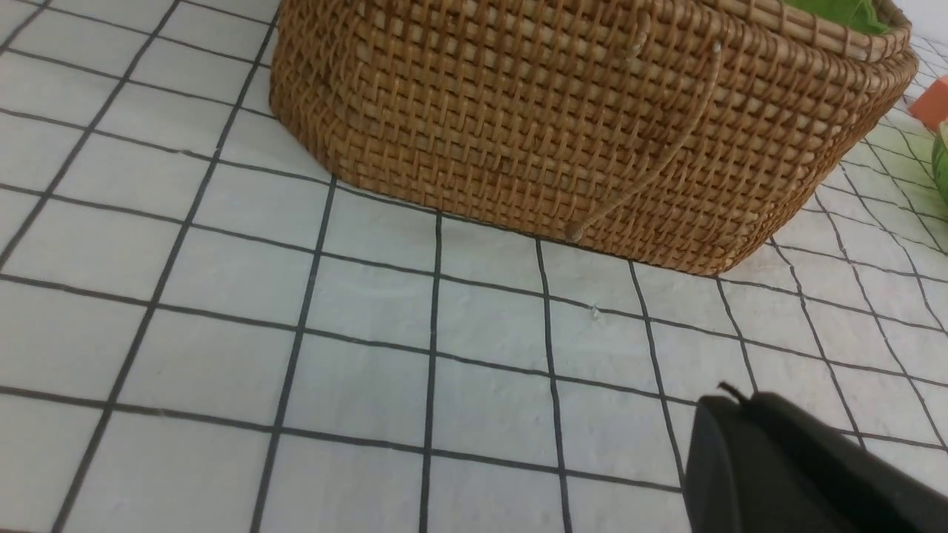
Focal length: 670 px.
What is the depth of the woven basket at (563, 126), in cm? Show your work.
Real span ≈ 24.1 cm
Edge pixels: (296, 138), (861, 138)
Apparent span = 861 - 296 = 565 px
Depth = focal length * real span / apparent span = 670 * 24.1 / 565 = 28.6 cm
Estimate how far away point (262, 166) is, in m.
0.290
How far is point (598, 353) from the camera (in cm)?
28.0
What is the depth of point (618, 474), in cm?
24.2
